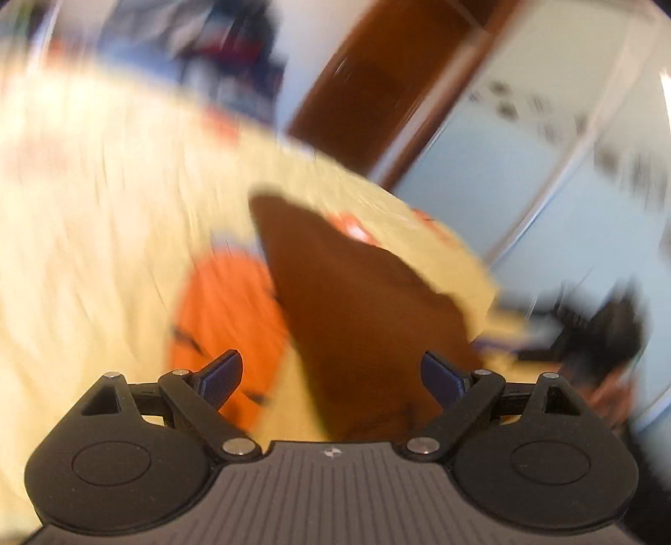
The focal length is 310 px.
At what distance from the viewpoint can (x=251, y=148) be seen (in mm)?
440

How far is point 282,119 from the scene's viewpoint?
2.21m

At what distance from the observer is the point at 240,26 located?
4.188 feet

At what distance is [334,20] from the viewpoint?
175.0cm

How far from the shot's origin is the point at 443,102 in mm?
1368

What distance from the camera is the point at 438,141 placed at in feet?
4.70

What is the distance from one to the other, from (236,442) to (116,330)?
113 mm

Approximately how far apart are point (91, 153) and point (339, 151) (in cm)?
256.7

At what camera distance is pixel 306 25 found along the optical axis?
1.73m

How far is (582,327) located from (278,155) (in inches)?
19.52

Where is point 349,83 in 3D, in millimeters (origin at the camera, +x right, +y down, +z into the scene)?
(129, -1567, 2154)

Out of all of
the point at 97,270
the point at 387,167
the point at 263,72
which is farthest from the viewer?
the point at 387,167

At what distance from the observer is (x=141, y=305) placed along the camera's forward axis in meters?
0.15

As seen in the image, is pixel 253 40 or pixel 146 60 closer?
pixel 146 60

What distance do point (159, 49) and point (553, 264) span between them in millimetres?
2011

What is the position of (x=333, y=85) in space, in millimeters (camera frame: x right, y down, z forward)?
(2, -1523, 2127)

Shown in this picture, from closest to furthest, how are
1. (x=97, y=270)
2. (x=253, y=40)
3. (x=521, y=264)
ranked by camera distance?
(x=97, y=270) → (x=521, y=264) → (x=253, y=40)

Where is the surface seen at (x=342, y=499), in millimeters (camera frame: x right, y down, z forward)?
(2, 39, 45)

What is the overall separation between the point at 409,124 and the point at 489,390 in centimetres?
285.6

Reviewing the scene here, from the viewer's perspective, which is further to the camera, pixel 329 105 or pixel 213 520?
pixel 329 105

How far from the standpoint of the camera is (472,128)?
4.146ft

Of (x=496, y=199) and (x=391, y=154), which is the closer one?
(x=496, y=199)

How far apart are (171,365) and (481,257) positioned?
1149 mm
